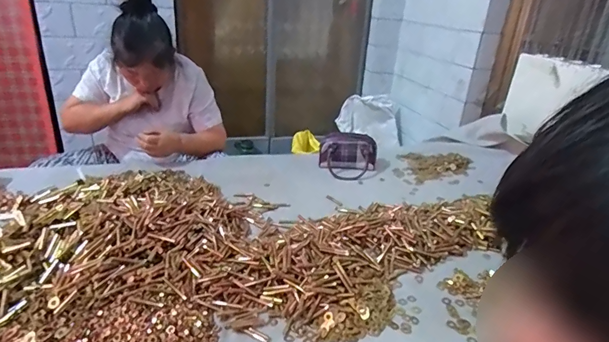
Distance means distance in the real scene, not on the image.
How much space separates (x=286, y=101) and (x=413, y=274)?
1.548 m

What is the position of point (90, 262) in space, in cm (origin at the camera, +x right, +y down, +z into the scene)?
(-36.9, 15.7, 67.8)

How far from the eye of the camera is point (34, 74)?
66.00 inches

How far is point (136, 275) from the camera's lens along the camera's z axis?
2.240ft

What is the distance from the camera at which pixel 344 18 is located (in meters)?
2.003

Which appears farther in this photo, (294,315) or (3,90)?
(3,90)

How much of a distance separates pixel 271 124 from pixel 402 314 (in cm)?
152.5

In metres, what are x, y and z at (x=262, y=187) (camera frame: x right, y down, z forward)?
(-0.118, 0.047, 1.112)

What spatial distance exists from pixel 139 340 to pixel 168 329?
0.042m

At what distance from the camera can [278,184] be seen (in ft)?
3.688

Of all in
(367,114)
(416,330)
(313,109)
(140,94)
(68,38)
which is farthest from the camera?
(313,109)

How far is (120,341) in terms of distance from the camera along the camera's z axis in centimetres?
58.3

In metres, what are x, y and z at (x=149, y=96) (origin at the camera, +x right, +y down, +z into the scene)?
(-0.514, -0.247, 1.305)

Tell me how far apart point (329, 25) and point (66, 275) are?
1.722m

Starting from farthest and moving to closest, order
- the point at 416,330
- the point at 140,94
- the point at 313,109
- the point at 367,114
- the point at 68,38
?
the point at 313,109
the point at 367,114
the point at 68,38
the point at 140,94
the point at 416,330

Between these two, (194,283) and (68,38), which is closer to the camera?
(194,283)

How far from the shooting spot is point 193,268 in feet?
2.380

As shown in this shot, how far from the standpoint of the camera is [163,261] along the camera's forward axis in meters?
0.722

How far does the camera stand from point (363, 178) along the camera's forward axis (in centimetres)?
116.4

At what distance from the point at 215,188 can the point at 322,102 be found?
129.9 cm

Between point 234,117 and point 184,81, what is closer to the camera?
point 184,81

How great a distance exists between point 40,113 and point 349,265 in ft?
5.475

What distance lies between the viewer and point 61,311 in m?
0.609
